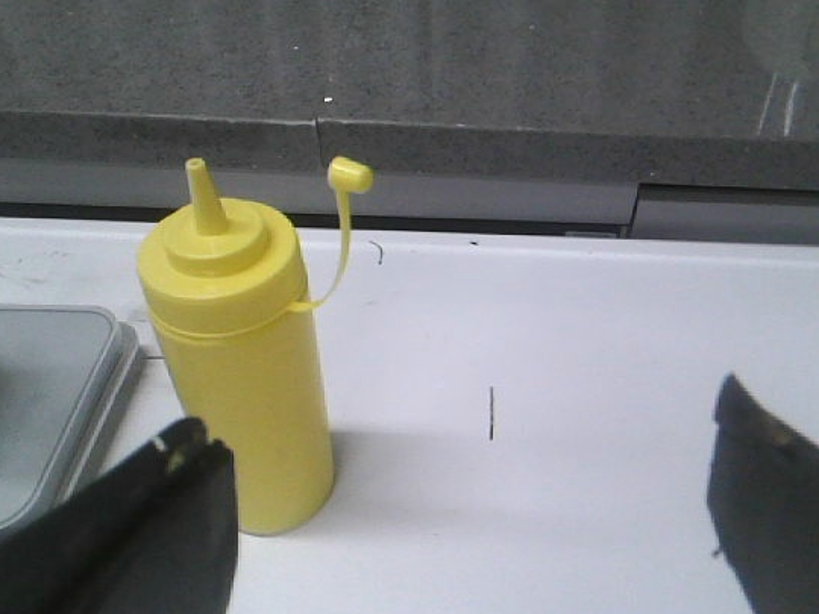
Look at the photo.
Which direction and how far sideways to align the fingertips with the bottle (mm)?
=> 88 to the left
What's the along-axis gap between the gripper tips and the bottle (mm)? Digits only.
=> 154
